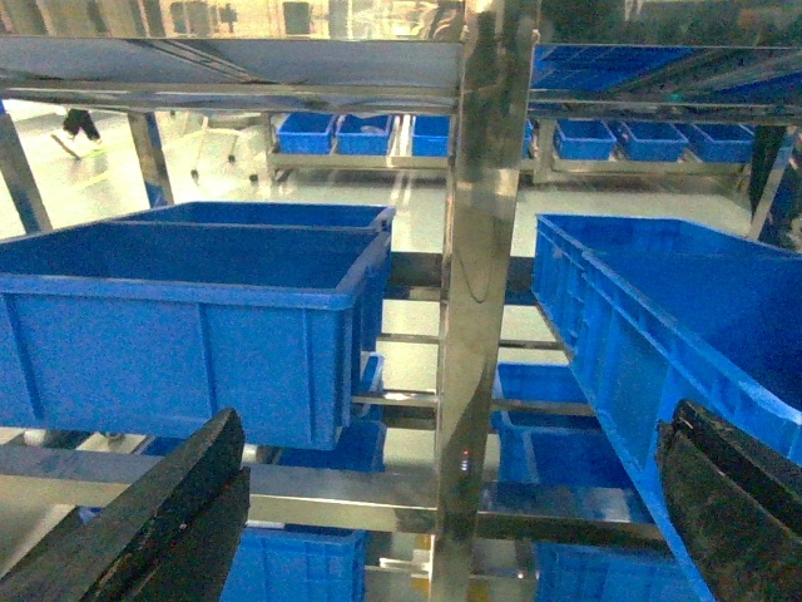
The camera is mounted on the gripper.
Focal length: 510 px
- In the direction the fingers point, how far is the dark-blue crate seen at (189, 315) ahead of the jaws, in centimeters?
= 32.7
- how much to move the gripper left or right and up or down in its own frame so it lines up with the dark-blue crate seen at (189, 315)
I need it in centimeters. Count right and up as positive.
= -21.4, -17.0
